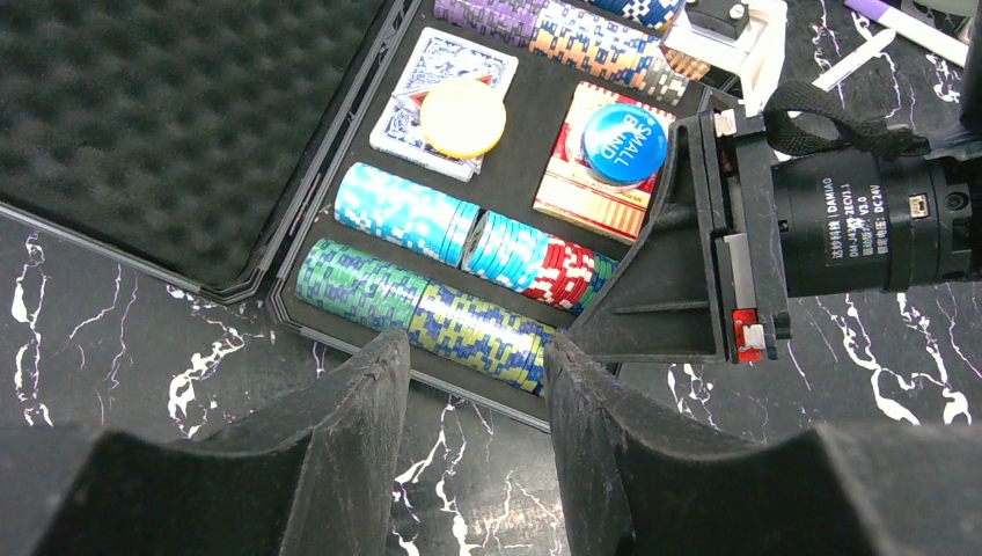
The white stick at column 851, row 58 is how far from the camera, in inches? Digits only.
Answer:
15.7
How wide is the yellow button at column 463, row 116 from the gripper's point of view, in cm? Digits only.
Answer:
5.0
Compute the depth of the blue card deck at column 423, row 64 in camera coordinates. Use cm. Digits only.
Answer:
31.5
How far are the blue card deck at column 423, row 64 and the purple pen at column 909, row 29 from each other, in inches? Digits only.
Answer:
15.8
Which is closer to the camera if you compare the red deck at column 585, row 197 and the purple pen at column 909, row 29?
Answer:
red deck
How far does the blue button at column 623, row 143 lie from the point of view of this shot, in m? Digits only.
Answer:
0.292
